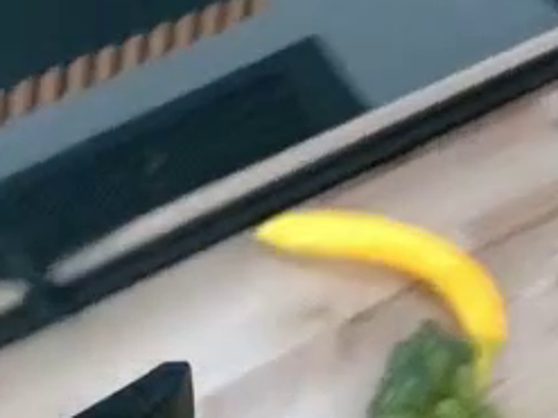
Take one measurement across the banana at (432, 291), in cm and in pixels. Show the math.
Real size ≈ 17.0 cm
Opposite edges: (305, 208), (507, 340)
Size in the image = √((507 − 305)² + (340 − 208)²) = 241 px
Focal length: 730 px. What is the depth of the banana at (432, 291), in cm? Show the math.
Depth = focal length × real size ÷ size in the image = 730 × 17.0 ÷ 241 = 51.5 cm
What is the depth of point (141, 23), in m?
1.65
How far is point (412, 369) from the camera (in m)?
0.48
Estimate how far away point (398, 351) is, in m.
0.50
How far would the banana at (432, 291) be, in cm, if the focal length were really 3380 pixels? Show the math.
Depth = focal length × real size ÷ size in the image = 3380 × 17.0 ÷ 241 = 238.4 cm
